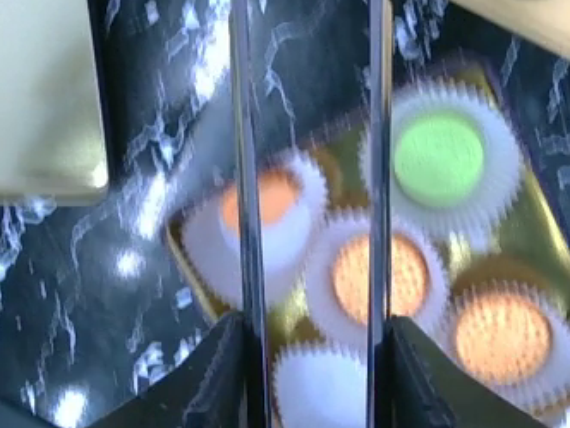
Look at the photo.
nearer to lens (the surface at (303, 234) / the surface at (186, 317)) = the surface at (303, 234)
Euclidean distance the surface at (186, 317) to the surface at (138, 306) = 3.0 centimetres
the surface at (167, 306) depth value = 39.4 centimetres
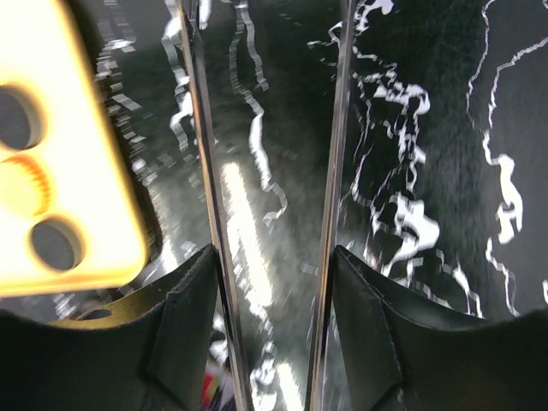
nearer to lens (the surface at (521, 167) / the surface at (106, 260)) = the surface at (521, 167)
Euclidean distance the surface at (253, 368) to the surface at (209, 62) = 23.8 centimetres
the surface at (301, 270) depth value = 24.0 centimetres
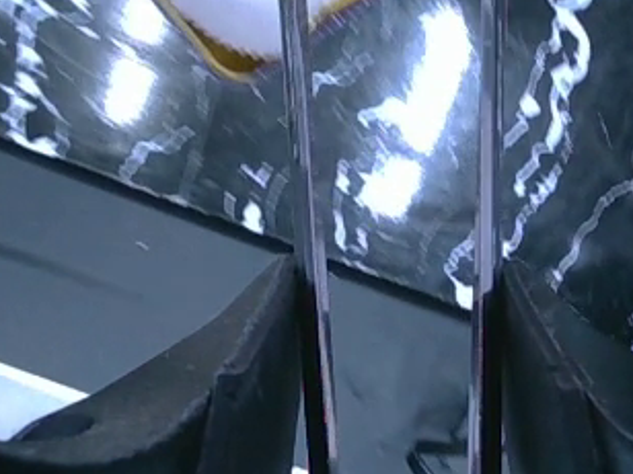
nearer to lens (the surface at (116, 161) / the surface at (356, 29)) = the surface at (356, 29)
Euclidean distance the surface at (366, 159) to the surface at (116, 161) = 11.6 centimetres
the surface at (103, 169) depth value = 38.2 centimetres
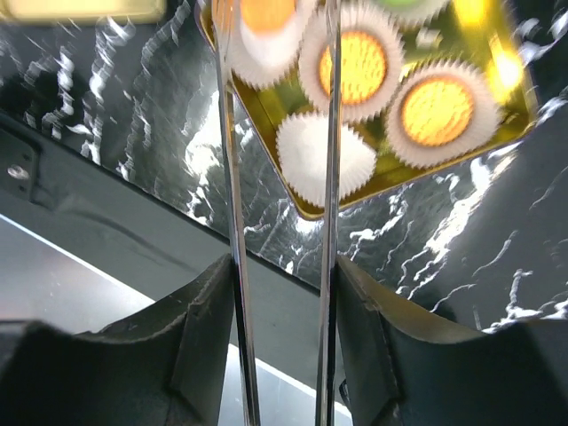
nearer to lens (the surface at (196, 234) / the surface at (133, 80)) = the surface at (133, 80)
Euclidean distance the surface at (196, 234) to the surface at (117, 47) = 18.4 centimetres
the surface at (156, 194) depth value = 35.1 centimetres
